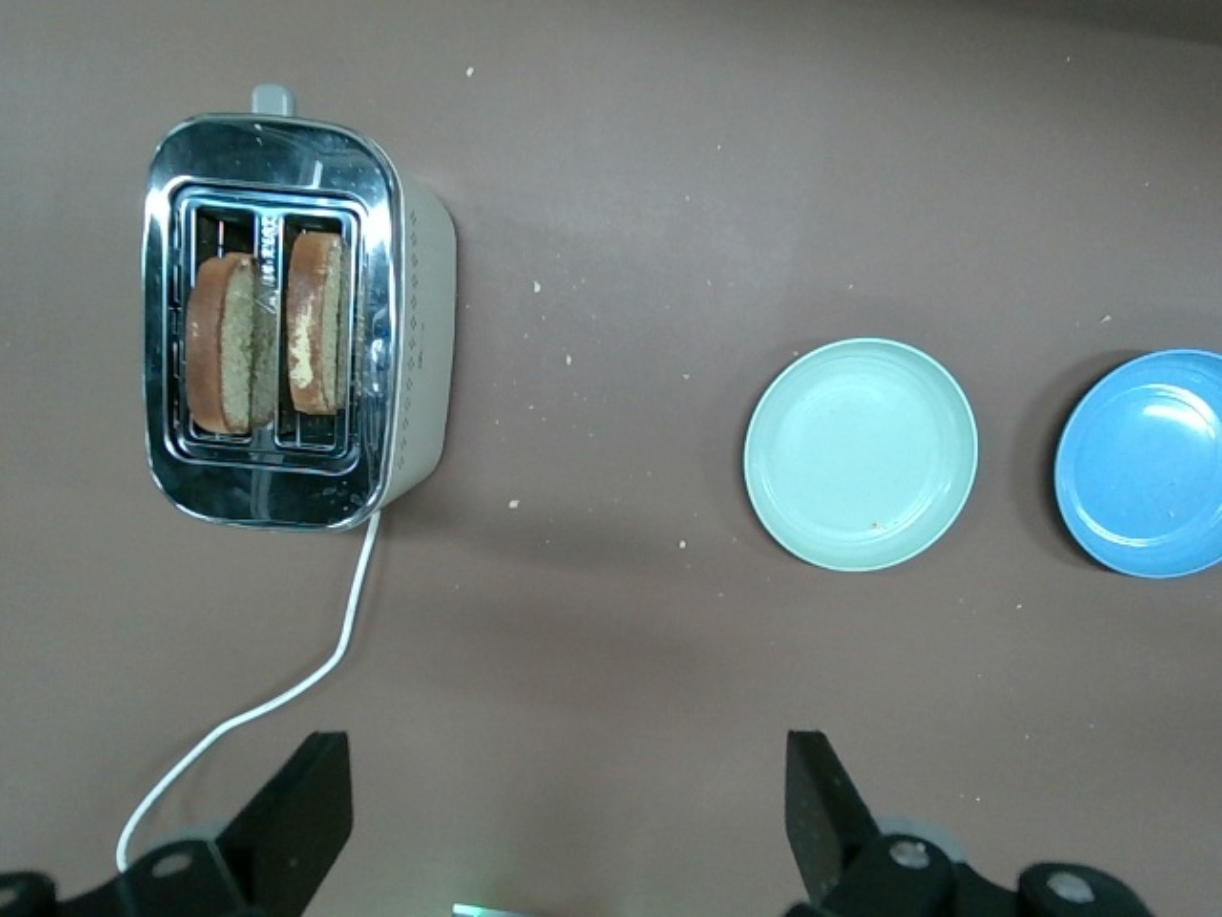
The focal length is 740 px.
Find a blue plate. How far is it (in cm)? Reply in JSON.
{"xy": [1150, 465], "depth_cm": 63.5}
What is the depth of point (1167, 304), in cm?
62.3
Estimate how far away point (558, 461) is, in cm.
63.7
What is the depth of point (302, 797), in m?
0.128
